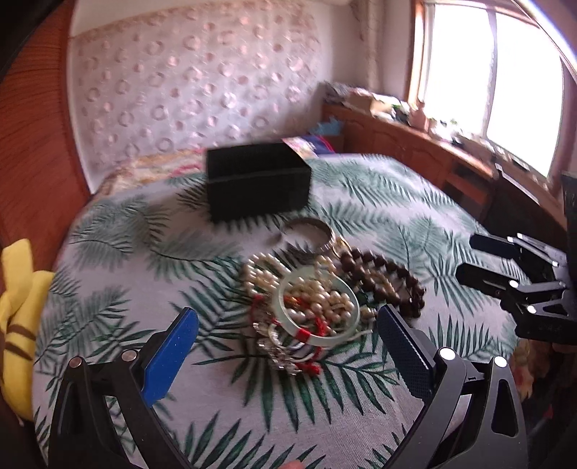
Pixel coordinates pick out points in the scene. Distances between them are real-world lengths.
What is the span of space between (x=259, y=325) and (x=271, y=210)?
156 mm

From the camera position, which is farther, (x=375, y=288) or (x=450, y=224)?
(x=450, y=224)

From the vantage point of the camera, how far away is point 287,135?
207.4 centimetres

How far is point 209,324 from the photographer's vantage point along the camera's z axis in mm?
166

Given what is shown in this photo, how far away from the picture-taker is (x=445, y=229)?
280 millimetres

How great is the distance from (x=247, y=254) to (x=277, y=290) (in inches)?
3.02

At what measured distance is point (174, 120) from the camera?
1.57 m

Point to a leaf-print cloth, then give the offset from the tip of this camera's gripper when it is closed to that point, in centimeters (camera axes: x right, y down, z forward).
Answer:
(144, 274), offset (-15.0, -0.4, 6.6)

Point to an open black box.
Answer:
(258, 180)

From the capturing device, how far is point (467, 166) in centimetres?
88.2

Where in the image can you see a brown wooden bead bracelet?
[386,281]

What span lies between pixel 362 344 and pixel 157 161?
143.9 centimetres

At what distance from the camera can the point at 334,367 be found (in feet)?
0.47

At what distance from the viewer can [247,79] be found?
1572mm

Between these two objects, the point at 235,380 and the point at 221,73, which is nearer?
the point at 235,380

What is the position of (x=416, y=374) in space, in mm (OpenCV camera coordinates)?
(49, 49, 63)

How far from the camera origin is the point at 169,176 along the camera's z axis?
1020 millimetres

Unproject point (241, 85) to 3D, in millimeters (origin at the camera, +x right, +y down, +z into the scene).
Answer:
(-424, -1447, 1597)

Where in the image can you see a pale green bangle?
(319, 310)

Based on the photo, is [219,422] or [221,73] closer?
[219,422]

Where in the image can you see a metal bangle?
[310,231]

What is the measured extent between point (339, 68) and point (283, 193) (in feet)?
7.77
